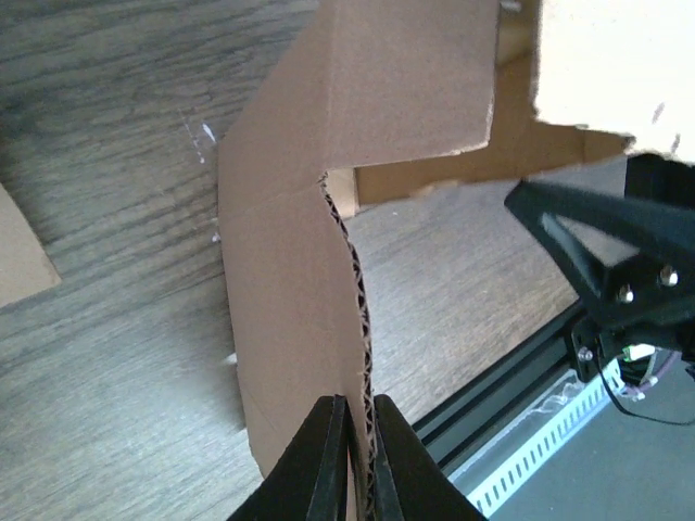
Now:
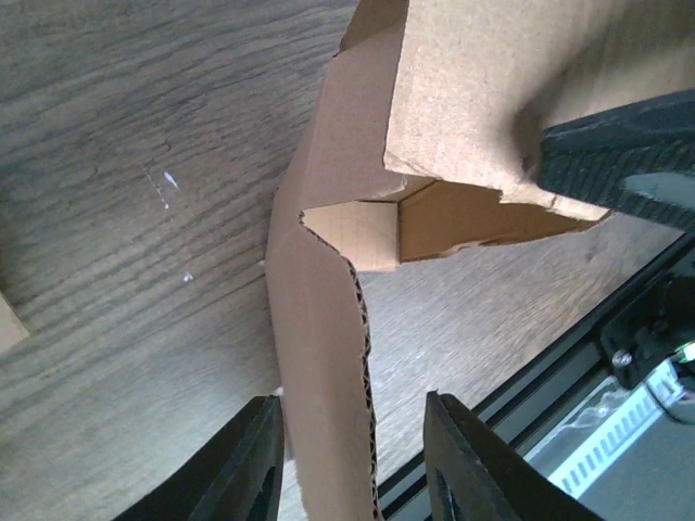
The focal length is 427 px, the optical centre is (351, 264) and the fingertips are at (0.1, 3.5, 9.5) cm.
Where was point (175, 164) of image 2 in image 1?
[214, 117]
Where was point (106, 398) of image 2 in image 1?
[122, 354]
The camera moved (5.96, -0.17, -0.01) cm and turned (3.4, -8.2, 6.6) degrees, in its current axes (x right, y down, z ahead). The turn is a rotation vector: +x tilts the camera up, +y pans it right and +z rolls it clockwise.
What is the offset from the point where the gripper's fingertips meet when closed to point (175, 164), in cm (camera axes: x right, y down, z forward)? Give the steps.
Match in image 1: (214, 117)
Lens distortion: small
Corrected for the turn = (214, 117) rotated by (-3.4, 8.2, -6.6) degrees = (267, 162)
Parallax in x = 267 − 175 = 92 px
Pixels from centre = 267 − 351 = -84 px
Depth = (focal length × move right − pixels from centre × move ahead) / parallax = (427 × 5.96 − (-84) × (-0.01)) / 92 = (2544.92 − 0.84) / 92 = 2544.08 / 92 = 27.7 cm
Right of the camera = (x − centre x) × depth / focal length = (175 − 351) × 27.7 / 427 = -11.4 cm
Down from the camera = (y − centre y) × depth / focal length = (164 − 264) × 27.7 / 427 = -6.5 cm
From the fingertips = (right, down, depth) − fingertips = (-11.4, -6.5, 27.7) − (0.1, 3.5, 9.5) = (-11.5, -10.0, 18.2) cm
Is that point where the fingertips would close? no
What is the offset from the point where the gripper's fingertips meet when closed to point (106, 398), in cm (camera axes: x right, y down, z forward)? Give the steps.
Match in image 1: (122, 354)
Lens distortion: small
Corrected for the turn = (122, 354) rotated by (-3.4, 8.2, -6.6) degrees = (205, 396)
Parallax in x = 205 − 106 = 99 px
Pixels from centre = 205 − 351 = -146 px
Depth = (focal length × move right − pixels from centre × move ahead) / parallax = (427 × 5.96 − (-146) × (-0.01)) / 99 = (2544.92 − 1.46) / 99 = 2543.46 / 99 = 25.7 cm
Right of the camera ≈ -14.9 cm
Down from the camera ≈ 8.2 cm
From the fingertips = (right, down, depth) − fingertips = (-14.9, 8.2, 25.7) − (0.1, 3.5, 9.5) = (-15.0, 4.7, 16.2) cm
Is that point where the fingertips would close? no
